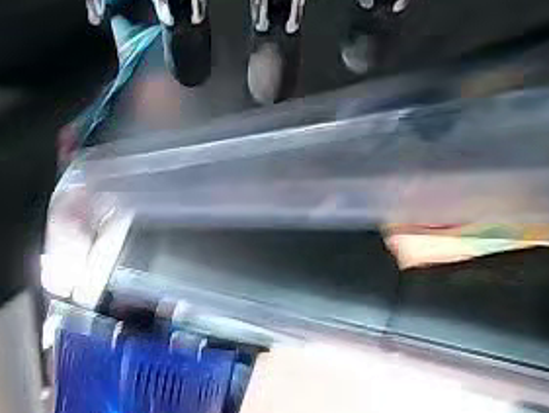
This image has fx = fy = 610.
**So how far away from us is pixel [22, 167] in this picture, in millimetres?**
The depth is 85 millimetres.

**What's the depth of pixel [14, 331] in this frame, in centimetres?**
Approximately 10.5 centimetres.

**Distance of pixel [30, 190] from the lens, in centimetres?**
Pixel [30, 190] sits about 8.9 centimetres away.

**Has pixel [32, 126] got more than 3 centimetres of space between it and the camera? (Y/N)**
Y.

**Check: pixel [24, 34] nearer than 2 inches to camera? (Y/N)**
N.

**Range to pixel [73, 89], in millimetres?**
I'd estimate 83 millimetres.

